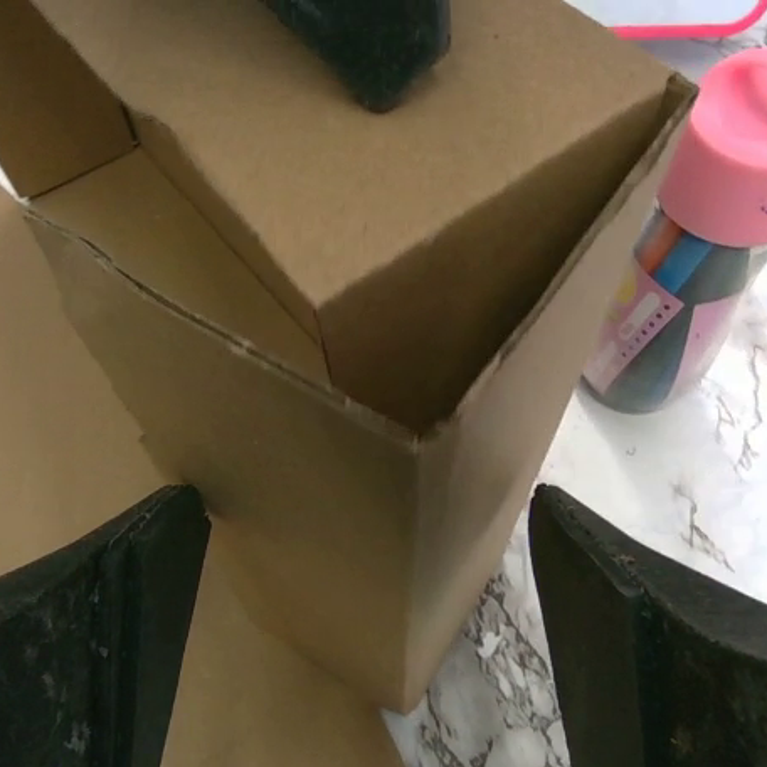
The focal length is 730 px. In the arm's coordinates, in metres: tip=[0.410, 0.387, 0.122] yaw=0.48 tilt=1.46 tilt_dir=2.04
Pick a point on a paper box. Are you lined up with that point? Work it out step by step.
Paper box: pixel (342, 243)
Spot straight below the gripper: (364, 501)
Offset right in the image ≈ -0.005 m
Offset up in the image ≈ -0.007 m (as if seen from straight overhead; perspective puts the point's pixel above the landing spot)
Image right, in the arm's axes = (cos(yaw), sin(yaw)) = (cos(0.48), sin(0.48)) = (0.887, 0.462)
Image up, in the arm's axes = (-sin(yaw), cos(yaw)) = (-0.462, 0.887)
Move = offset right × image right + offset up × image up = -0.005 × (0.887, 0.462) + (-0.007) × (-0.462, 0.887) = (-0.001, -0.009) m
Target = tip + move = (0.410, 0.387) + (-0.001, -0.009) = (0.409, 0.378) m
Length of the move = √((-0.001)² + (-0.009)²) = 0.009 m
Lined up (within 0.02 m)? 0.009 < 0.02, so yes
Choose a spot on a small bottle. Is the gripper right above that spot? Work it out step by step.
Small bottle: pixel (764, 135)
Spot straight below the gripper: (364, 501)
Offset right in the image ≈ 0.098 m
Offset up in the image ≈ 0.091 m
Image right, in the arm's axes = (cos(yaw), sin(yaw)) = (cos(0.48), sin(0.48)) = (0.887, 0.462)
Image up, in the arm's axes = (-sin(yaw), cos(yaw)) = (-0.462, 0.887)
Move = offset right × image right + offset up × image up = 0.098 × (0.887, 0.462) + 0.091 × (-0.462, 0.887) = (0.045, 0.126) m
Target = tip + move = (0.410, 0.387) + (0.045, 0.126) = (0.455, 0.513) m
Length of the move = √(0.045² + 0.126²) = 0.134 m
Lined up (within 0.02 m)? 0.134 ≥ 0.02, so no
